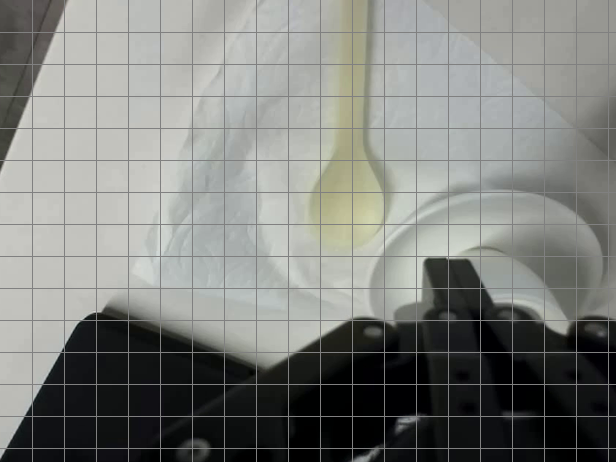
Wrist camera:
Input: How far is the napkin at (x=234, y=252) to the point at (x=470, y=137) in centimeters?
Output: Around 12.9 centimeters.
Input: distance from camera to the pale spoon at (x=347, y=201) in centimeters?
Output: 25.6 centimeters.
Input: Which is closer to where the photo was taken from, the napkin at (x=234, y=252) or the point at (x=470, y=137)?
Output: The point at (x=470, y=137) is nearer.
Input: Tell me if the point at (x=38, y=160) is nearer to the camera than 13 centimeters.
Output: no
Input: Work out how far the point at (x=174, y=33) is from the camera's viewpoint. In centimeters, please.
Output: Roughly 21.5 centimeters from the viewpoint.
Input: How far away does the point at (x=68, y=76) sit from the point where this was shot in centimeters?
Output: I'd say 23.1 centimeters.
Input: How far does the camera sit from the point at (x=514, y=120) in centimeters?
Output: Maybe 22.8 centimeters.
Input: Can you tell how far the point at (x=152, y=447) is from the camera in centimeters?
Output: Close to 8.9 centimeters.
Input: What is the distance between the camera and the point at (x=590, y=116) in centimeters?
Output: 22.5 centimeters from the camera.
